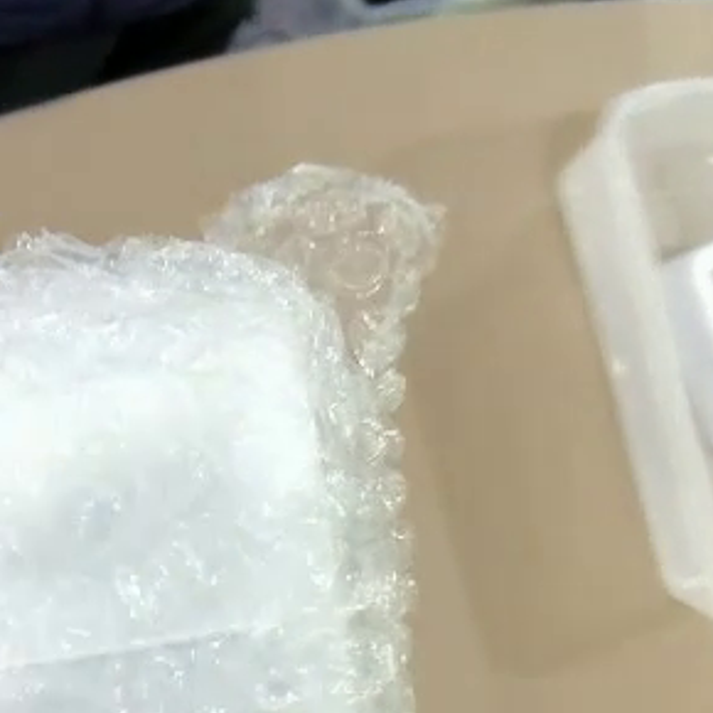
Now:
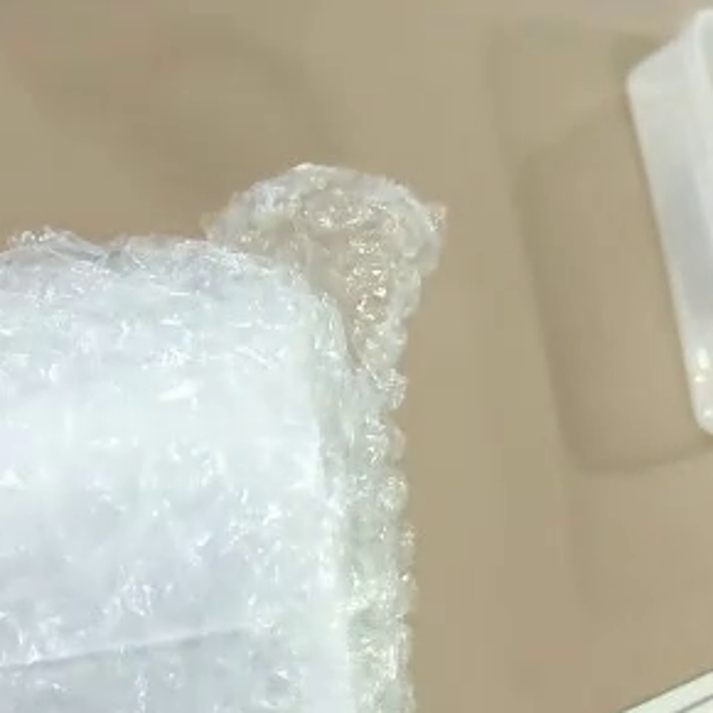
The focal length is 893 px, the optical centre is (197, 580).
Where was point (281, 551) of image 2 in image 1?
moved
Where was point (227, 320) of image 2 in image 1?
moved
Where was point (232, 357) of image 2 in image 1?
moved
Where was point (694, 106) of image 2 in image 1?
[623, 230]
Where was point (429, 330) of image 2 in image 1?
hidden
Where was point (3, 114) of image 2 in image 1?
out of view
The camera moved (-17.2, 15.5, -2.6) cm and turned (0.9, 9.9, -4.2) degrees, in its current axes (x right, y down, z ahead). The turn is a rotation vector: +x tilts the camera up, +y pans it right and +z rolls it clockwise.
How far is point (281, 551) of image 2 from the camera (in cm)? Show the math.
Match in image 1: it moved, so can't triangulate
Depth by eye ≈ 9.6 cm
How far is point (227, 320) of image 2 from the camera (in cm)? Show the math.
Match in image 1: it moved, so can't triangulate
Depth by eye ≈ 9.6 cm
